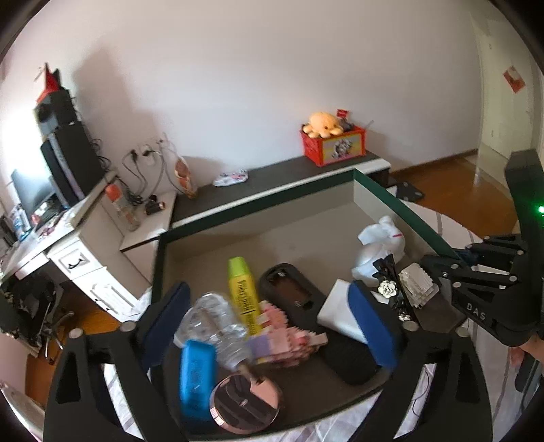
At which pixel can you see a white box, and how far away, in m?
(336, 311), 0.142 m

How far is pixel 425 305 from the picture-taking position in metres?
0.151

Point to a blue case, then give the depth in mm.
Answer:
(198,370), 100 mm

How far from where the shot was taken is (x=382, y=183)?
3.316 ft

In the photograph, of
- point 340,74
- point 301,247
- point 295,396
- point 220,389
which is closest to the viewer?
point 220,389

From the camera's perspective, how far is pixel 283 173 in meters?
1.063

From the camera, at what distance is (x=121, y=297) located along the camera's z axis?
81.0cm

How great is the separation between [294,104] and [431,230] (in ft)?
3.584

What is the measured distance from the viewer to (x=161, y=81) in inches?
30.25

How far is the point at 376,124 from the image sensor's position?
1193 mm

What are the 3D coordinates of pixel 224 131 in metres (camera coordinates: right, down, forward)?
(-0.224, -0.494, 1.020)

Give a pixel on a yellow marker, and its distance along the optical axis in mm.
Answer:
(243, 292), 201 mm

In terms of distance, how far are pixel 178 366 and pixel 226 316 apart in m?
0.075

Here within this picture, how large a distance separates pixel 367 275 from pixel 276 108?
108.4 cm

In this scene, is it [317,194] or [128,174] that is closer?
[317,194]

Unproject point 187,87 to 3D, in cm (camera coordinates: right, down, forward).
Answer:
(-39.7, -68.1, 83.2)

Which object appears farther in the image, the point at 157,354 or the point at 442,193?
the point at 442,193

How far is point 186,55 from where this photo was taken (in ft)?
2.385

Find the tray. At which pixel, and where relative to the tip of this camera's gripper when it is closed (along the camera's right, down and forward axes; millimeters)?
(384, 191), offset (138, -73, 86)

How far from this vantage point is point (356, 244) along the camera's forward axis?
0.233 meters

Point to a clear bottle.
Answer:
(214, 320)

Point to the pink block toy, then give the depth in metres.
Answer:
(289,340), 0.126 metres

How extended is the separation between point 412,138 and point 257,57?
1.356 m
